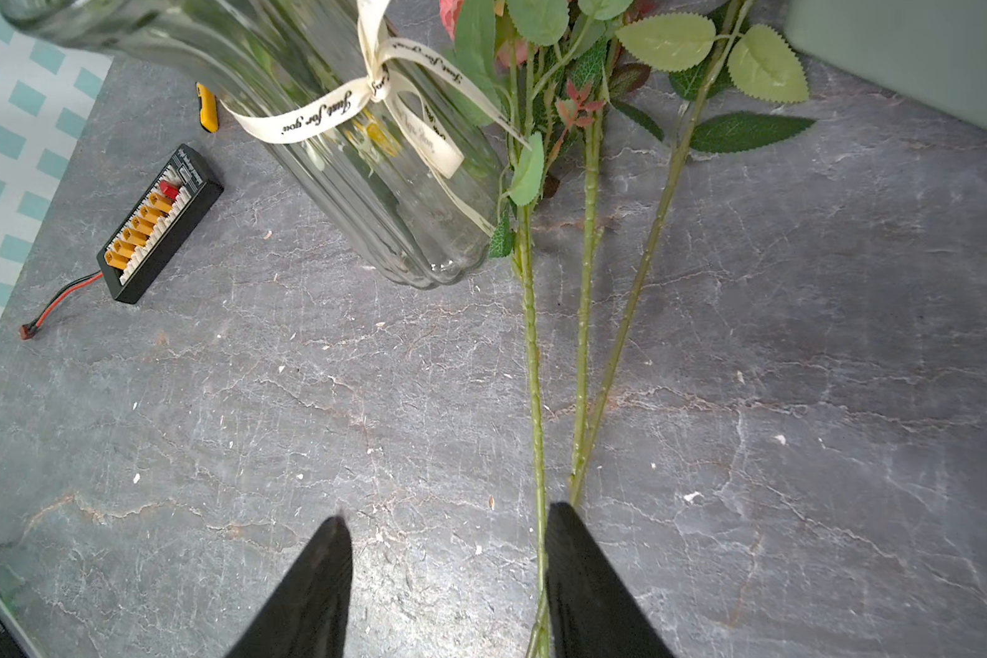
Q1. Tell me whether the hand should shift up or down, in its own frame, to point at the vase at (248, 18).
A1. Up.

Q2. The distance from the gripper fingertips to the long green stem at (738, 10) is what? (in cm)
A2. 30.6 cm.

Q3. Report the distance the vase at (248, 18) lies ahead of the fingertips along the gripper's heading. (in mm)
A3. 79 mm.

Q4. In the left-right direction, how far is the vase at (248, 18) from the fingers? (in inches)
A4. Left by 2.2 in.

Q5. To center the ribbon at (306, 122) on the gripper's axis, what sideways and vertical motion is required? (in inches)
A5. Left by 2.0 in and up by 3.0 in.

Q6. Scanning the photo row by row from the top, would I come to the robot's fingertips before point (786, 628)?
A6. Yes.

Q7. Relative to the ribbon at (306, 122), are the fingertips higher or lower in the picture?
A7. Lower.

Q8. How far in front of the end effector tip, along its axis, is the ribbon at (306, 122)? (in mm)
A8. 102 mm.

